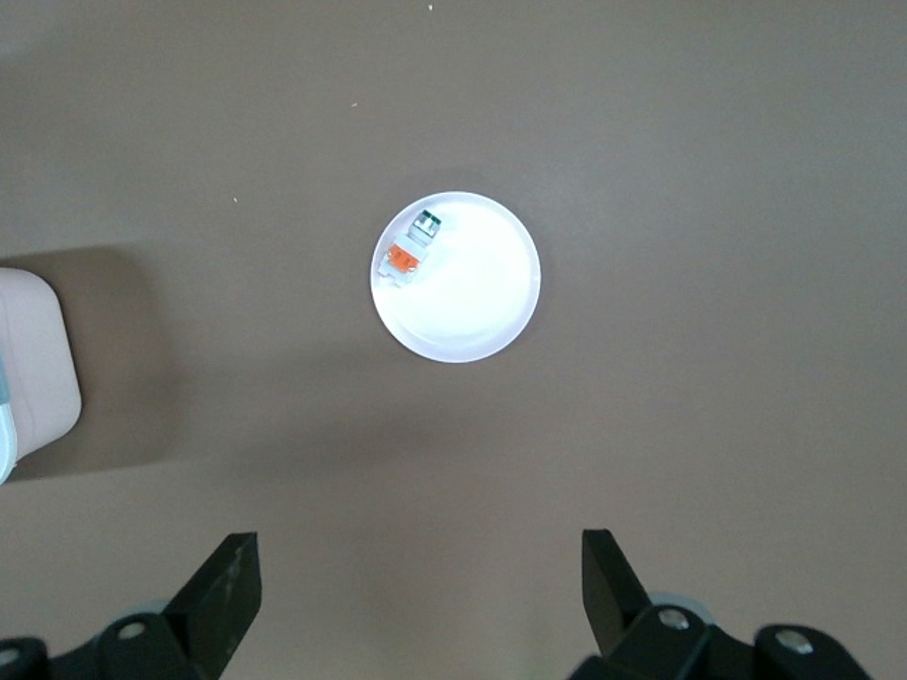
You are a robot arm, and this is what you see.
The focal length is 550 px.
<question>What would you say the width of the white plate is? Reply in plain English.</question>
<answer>Something like 18.5 centimetres.</answer>
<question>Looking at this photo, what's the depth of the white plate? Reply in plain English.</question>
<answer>The camera is 61.0 centimetres from the white plate.</answer>
